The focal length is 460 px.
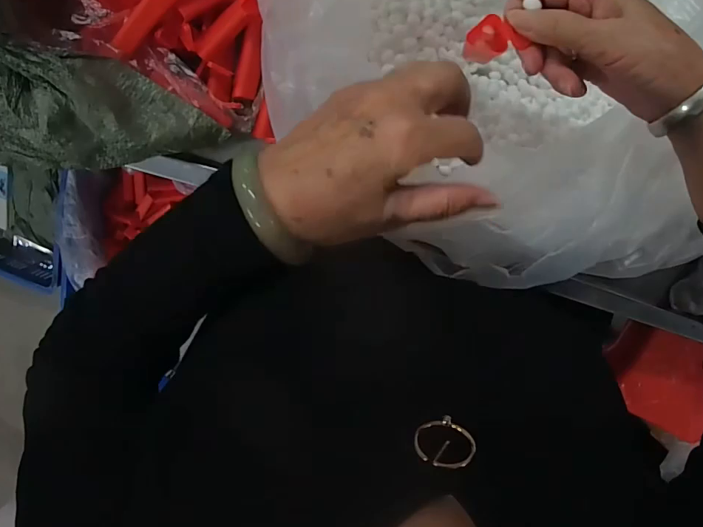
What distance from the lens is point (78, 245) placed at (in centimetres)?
81.6

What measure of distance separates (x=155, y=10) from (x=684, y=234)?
0.438 m

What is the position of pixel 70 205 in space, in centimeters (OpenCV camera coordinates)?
(-57.0, -11.8, 78.2)

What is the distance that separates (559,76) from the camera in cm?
21.8

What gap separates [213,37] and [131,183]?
0.665m

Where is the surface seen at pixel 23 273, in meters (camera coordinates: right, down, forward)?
(-0.823, 0.014, 0.908)

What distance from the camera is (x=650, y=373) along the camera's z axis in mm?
595

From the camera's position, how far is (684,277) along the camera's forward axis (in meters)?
0.382

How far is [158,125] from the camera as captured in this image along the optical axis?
1.096 ft

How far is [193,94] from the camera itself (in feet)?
1.107

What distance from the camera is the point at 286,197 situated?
218 millimetres

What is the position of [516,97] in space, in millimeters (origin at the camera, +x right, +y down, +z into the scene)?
(138, -146, 356)

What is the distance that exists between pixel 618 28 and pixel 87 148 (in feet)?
1.279

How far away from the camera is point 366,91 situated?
0.224 m

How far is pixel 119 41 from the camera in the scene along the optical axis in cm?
29.8
